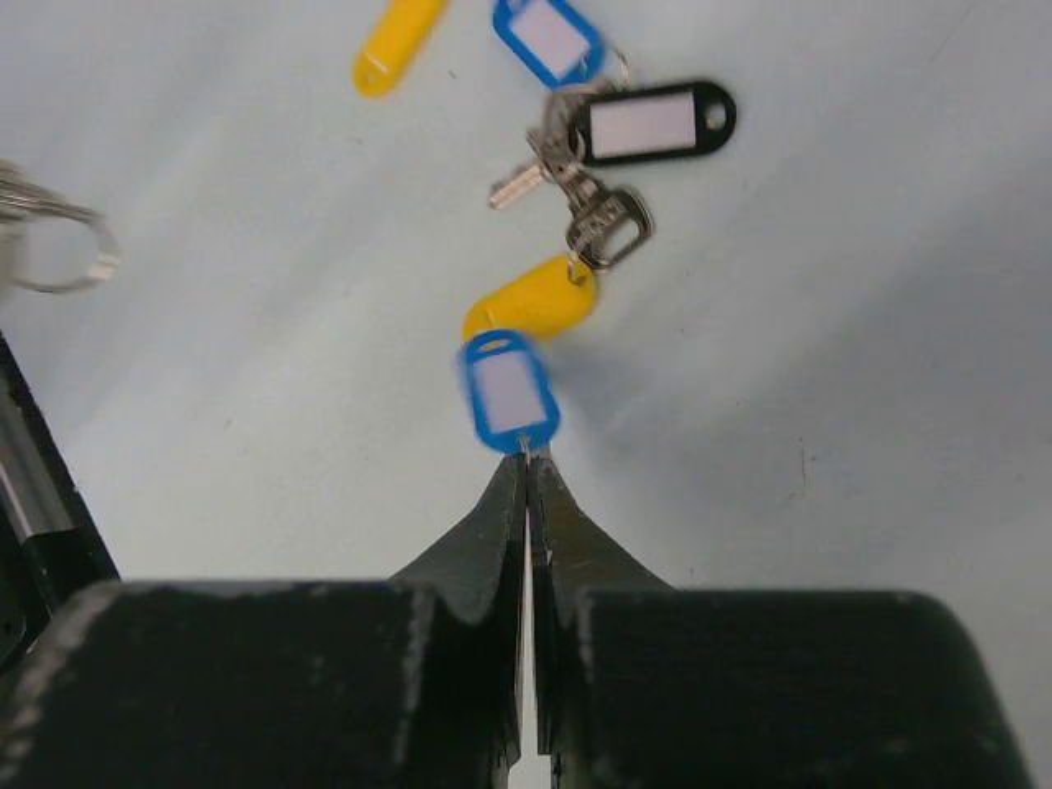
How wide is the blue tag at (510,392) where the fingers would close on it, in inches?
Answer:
Somewhere near 1 in.
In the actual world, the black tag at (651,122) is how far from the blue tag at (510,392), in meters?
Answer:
Roughly 0.09 m in a straight line.
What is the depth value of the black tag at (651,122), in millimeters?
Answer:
It's roughly 188 mm from the lens.
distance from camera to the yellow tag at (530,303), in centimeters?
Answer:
Looks like 20 cm.
